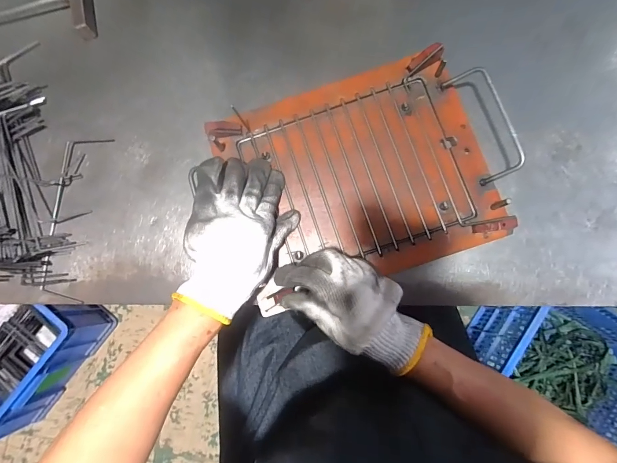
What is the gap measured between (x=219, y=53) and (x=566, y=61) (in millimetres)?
441

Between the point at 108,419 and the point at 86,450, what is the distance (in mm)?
24

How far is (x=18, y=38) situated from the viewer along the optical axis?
46.7 cm

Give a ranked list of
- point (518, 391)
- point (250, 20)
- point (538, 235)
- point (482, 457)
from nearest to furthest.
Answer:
point (482, 457)
point (518, 391)
point (538, 235)
point (250, 20)

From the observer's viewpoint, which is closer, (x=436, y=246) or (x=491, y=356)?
(x=436, y=246)

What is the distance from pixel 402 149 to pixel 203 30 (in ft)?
1.043

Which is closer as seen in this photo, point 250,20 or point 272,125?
point 272,125

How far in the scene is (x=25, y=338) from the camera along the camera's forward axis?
1.066 m

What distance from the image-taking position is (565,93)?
41.4 centimetres

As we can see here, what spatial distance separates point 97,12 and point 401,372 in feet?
1.966

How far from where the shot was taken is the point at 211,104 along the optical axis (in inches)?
17.53

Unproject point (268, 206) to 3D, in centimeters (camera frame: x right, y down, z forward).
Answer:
(-4.5, -2.8, 37.7)

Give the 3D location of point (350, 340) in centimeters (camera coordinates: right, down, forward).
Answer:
(4.0, 10.3, 31.8)

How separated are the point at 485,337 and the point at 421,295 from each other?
0.679m

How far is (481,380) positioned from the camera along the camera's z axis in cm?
31.9

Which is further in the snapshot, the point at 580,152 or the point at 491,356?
the point at 491,356

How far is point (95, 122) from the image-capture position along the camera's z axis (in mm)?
449

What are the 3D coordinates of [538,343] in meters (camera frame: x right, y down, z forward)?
(0.652, 0.318, 0.959)

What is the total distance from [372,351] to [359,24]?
39.4 cm

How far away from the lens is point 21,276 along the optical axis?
426 millimetres

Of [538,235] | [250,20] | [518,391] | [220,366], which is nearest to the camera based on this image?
[518,391]

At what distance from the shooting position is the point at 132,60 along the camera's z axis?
459mm

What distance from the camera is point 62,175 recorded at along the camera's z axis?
43.5 centimetres
